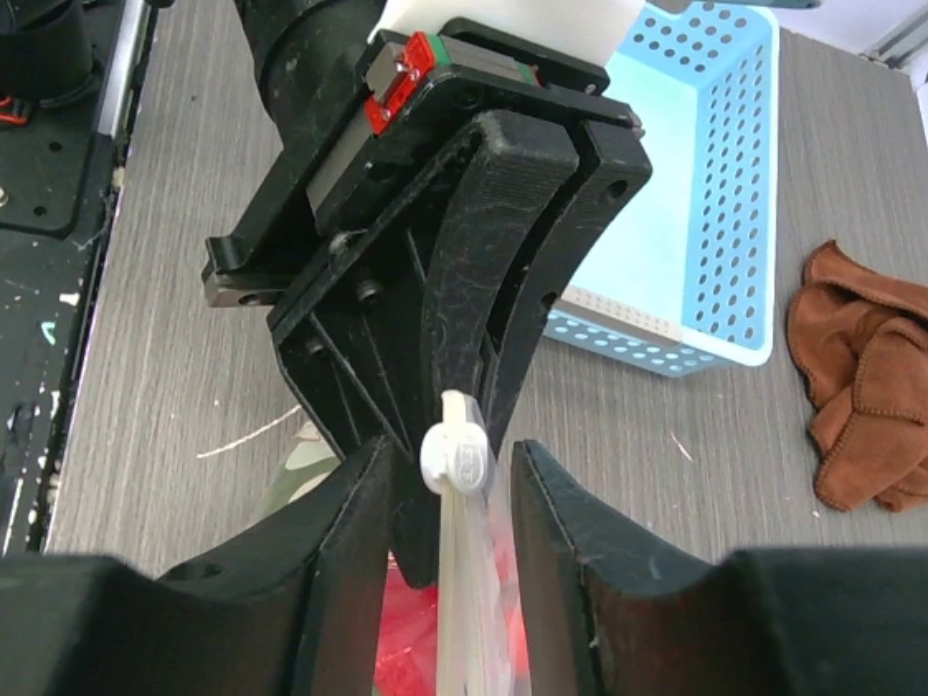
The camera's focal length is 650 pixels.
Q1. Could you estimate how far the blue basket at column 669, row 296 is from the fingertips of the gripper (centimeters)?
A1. 37.2

